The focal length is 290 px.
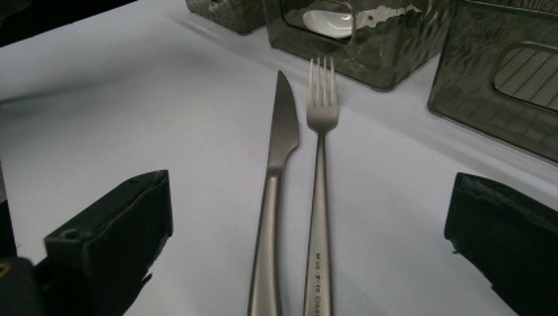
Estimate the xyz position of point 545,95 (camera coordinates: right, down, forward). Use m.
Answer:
(0.187, -0.044, 0.199)

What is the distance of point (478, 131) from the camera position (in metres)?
0.186

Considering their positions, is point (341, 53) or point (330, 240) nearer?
point (330, 240)

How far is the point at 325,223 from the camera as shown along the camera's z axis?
0.158 meters

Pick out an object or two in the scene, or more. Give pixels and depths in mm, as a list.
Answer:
- steel knife (279, 152): 197 mm

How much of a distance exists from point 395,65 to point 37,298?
231 millimetres

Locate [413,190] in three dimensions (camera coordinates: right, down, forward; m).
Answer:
(0.078, 0.019, 0.164)

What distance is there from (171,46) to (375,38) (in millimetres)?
250

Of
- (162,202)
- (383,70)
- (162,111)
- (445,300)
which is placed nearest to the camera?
(162,202)

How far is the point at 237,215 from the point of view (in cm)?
17.1

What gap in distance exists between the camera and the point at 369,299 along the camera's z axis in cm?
13.0

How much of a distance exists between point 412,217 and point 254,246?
0.087 metres

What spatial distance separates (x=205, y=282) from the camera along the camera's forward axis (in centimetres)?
14.7

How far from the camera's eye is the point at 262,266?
0.146 meters

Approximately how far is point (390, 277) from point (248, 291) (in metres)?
0.069

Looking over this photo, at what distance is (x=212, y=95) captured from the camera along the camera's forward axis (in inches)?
10.31

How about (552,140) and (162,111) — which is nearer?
(552,140)

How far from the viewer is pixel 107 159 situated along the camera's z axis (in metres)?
0.224
